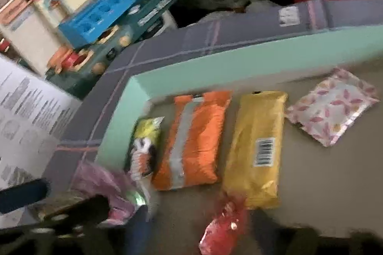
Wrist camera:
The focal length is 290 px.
Query: Give me the direct distance from the red snack packet near (219, 242) to the yellow bar near (255, 146).
A: 4.5 centimetres
B: 9.3 centimetres
Result: B: 9.3 centimetres
Query: How much distance separates the camera from the yellow bar near (255, 146)?
A: 37.2 centimetres
B: 25.3 centimetres
Result: B: 25.3 centimetres
Query: Which is closer to where the photo was taken from, the red snack packet near (219, 242) or the pink patterned sachet near (332, 107)?
A: the pink patterned sachet
B: the red snack packet
Result: B: the red snack packet
Query: The pink patterned sachet near (332, 107) and the orange pack near (194, 140): distance?
A: 37.1 centimetres
B: 13.7 centimetres
C: 22.5 centimetres
D: 61.1 centimetres
Result: B: 13.7 centimetres
Query: Tell me how wide the orange pack near (194, 140) is.
A: 5.6 centimetres
B: 9.0 centimetres
Result: A: 5.6 centimetres
